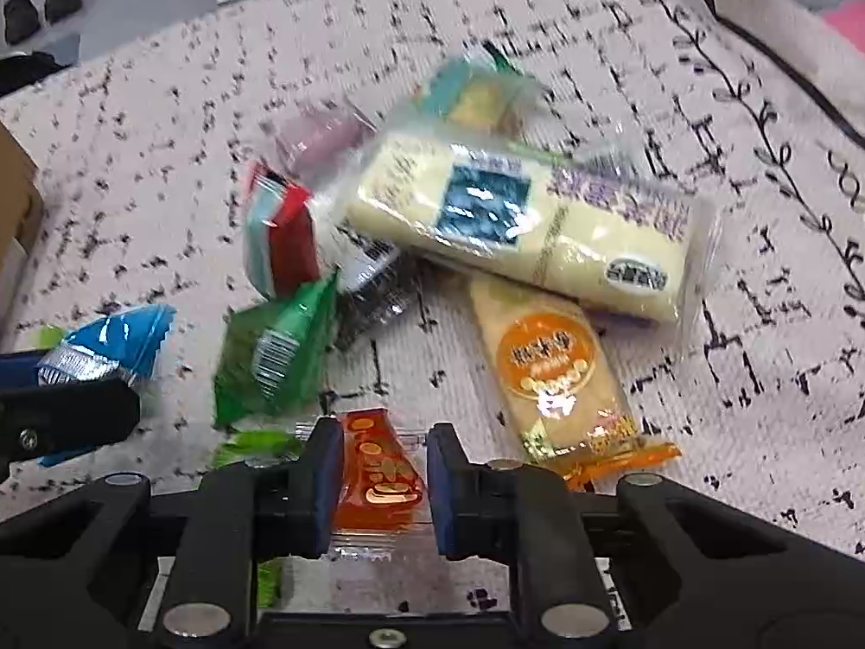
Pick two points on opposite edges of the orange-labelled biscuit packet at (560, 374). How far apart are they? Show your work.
Real size ≈ 3.7 cm
Opposite edges: (507, 412), (602, 346)
Size in pixels = √((602 − 507)² + (412 − 346)²) = 116 px
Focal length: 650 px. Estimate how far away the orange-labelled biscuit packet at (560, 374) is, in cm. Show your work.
Depth = focal length × real size ÷ size in pixels = 650 × 3.7 ÷ 116 = 20.7 cm
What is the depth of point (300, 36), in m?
0.376
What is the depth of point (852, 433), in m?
0.164
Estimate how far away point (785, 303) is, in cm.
19.9
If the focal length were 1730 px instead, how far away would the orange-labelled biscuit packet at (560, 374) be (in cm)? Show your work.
Depth = focal length × real size ÷ size in pixels = 1730 × 3.7 ÷ 116 = 55.2 cm
